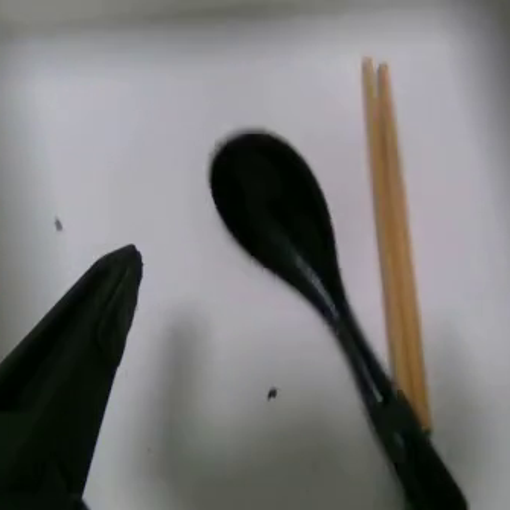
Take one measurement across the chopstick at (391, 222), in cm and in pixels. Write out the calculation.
True size: about 15.4 cm
Edges: (373, 63), (412, 405)
Size in pixels = sqrt((412 - 373)^2 + (405 - 63)^2) = 344 px
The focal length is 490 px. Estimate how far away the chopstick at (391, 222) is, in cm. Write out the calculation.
Depth = focal length * true size / size in pixels = 490 * 15.4 / 344 = 21.9 cm
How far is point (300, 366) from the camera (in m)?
0.198
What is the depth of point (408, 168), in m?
0.220
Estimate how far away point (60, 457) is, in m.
0.078
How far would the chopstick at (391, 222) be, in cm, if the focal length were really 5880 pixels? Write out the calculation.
Depth = focal length * true size / size in pixels = 5880 * 15.4 / 344 = 263.2 cm
